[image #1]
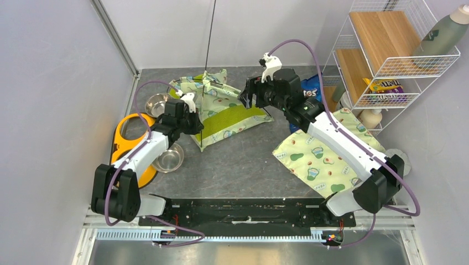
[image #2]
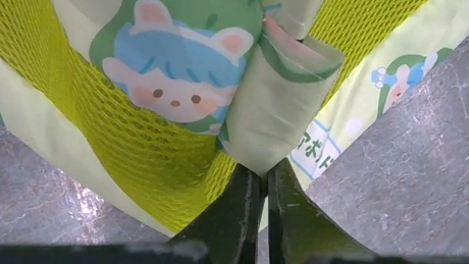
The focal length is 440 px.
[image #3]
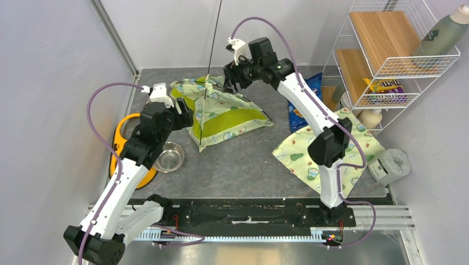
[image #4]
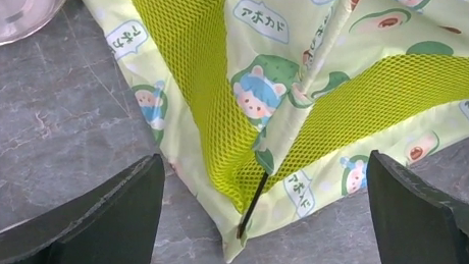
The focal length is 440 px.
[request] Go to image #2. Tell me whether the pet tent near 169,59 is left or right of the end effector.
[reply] left
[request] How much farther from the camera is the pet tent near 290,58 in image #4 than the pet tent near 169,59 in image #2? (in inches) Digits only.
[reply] 7.0
